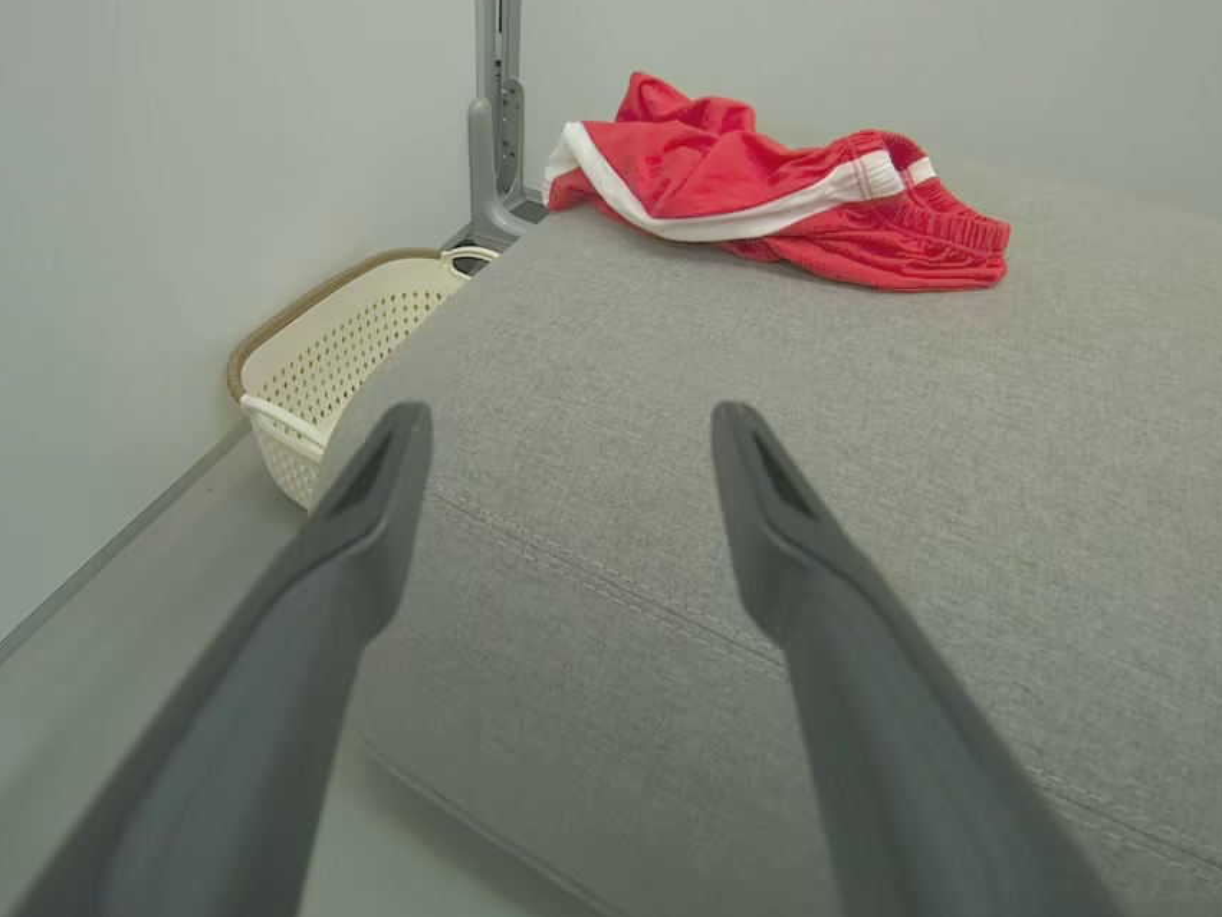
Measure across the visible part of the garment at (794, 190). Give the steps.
True size ≈ 26.1 cm
Edges: (561, 135), (1006, 240)
Size in the image = √((1006 - 561)² + (240 - 135)²) = 457 px
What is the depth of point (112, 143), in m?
0.47
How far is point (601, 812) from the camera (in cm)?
29.1
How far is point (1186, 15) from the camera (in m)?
0.63
